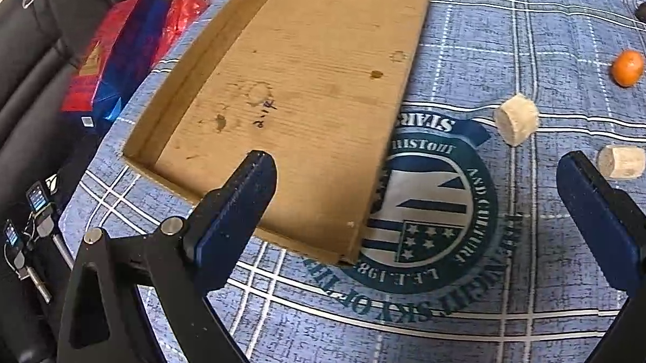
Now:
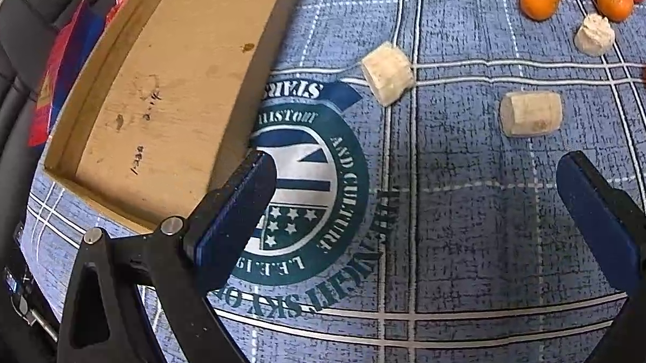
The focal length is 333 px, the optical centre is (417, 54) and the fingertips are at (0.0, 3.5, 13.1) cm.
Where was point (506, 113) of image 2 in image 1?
[605, 161]
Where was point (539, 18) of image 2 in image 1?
[625, 85]
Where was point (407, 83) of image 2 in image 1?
[534, 129]
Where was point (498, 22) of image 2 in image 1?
[594, 85]
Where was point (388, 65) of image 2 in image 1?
[523, 113]
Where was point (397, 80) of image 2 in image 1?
[528, 126]
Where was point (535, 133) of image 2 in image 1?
[623, 178]
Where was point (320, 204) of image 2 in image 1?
[456, 224]
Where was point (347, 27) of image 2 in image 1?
[471, 71]
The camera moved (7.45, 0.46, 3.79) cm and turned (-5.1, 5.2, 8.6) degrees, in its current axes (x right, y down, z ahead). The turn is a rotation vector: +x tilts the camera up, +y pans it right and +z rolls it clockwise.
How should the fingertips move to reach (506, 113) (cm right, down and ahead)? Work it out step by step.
In image 1: (605, 161)
Lens distortion: too large to triangulate
Depth by eye ≈ 18.1 cm
Right of the camera ≈ 5.0 cm
Down from the camera ≈ 3.3 cm
From the fingertips = (right, down, depth) - fingertips = (5.0, 3.3, 18.1) - (0.0, 3.5, 13.1) = (5.0, -0.2, 5.0) cm
Between the fingers? no
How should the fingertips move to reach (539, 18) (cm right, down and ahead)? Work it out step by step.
In image 1: (625, 85)
Lens distortion: too large to triangulate
Depth by eye ≈ 23.6 cm
Right of the camera ≈ 9.1 cm
Down from the camera ≈ -2.7 cm
From the fingertips = (right, down, depth) - fingertips = (9.1, -2.7, 23.6) - (0.0, 3.5, 13.1) = (9.1, -6.2, 10.5) cm
Between the fingers? no
